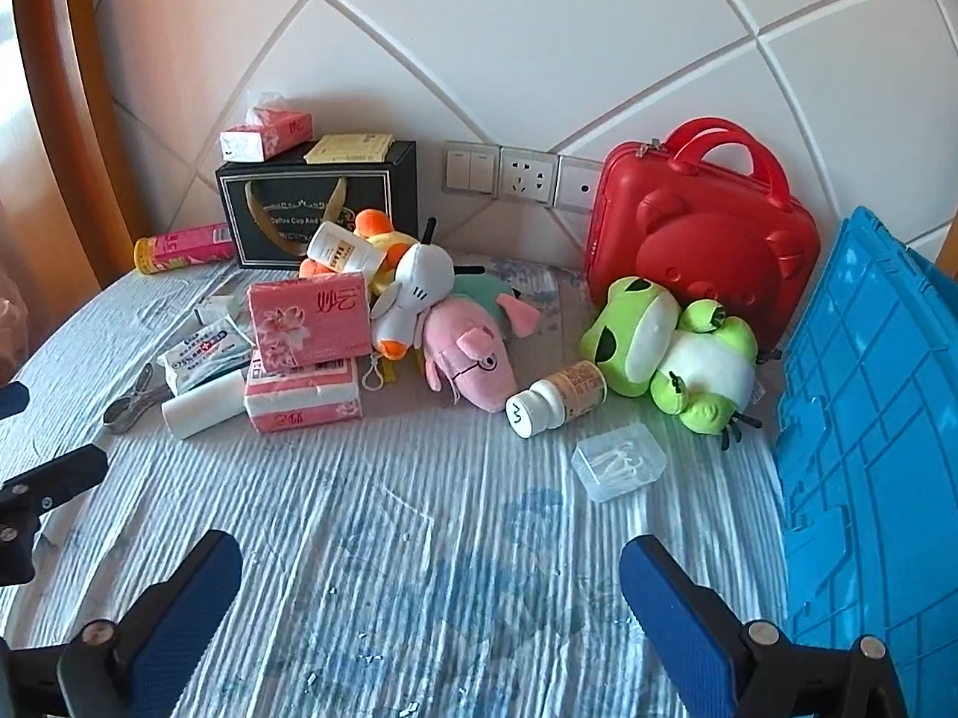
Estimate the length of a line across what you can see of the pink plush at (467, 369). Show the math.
Real size: about 11.6 cm
Opposite edges: (444, 300), (481, 408)
Size in the image = sqrt((481 - 444)^2 + (408 - 300)^2) = 114 px
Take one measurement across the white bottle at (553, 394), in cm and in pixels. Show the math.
Real size: about 5.0 cm
Opposite edges: (545, 377), (567, 421)
Size in the image = sqrt((567 - 545)^2 + (421 - 377)^2) = 49 px
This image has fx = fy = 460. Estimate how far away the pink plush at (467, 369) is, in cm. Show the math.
Depth = focal length * real size / size in the image = 460 * 11.6 / 114 = 46.8 cm
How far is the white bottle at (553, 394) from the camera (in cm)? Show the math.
Depth = focal length * real size / size in the image = 460 * 5.0 / 49 = 46.9 cm
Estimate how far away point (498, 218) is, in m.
0.660
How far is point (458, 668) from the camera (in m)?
0.323
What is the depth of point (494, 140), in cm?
57.2
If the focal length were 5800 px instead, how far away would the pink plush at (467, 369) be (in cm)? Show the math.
Depth = focal length * real size / size in the image = 5800 * 11.6 / 114 = 590.2 cm
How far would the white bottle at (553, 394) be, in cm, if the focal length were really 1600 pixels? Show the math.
Depth = focal length * real size / size in the image = 1600 * 5.0 / 49 = 163.3 cm
